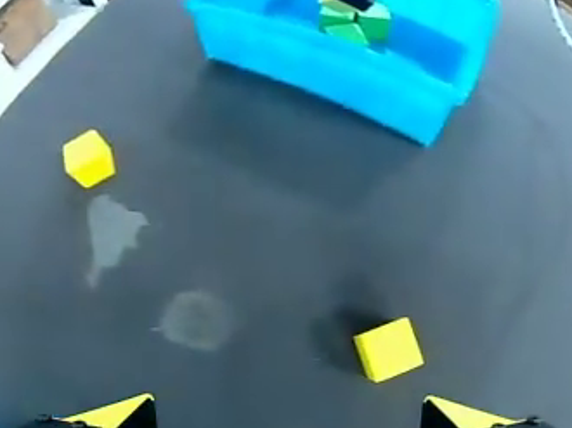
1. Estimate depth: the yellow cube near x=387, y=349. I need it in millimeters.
202mm
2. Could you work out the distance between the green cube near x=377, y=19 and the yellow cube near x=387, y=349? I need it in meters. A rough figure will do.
0.28m
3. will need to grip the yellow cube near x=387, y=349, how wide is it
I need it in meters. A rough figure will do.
0.03m
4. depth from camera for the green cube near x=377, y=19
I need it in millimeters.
263mm
